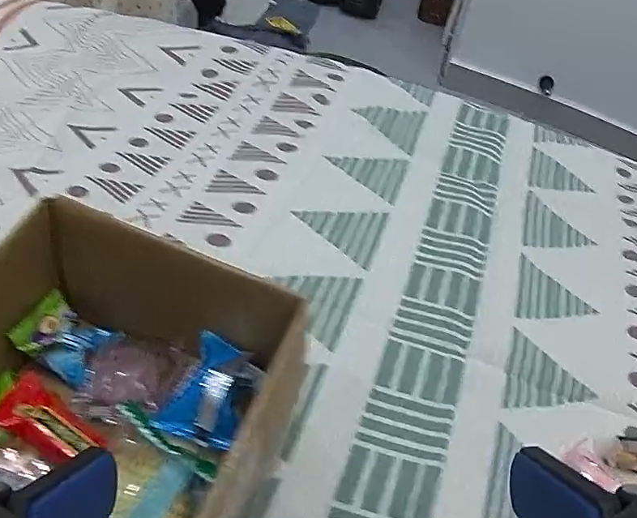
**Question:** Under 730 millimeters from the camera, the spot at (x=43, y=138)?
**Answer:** Yes

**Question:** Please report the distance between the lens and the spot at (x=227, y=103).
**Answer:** The spot at (x=227, y=103) sits about 22.1 inches away.

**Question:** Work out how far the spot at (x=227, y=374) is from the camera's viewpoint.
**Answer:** The camera is 10.8 inches from the spot at (x=227, y=374).

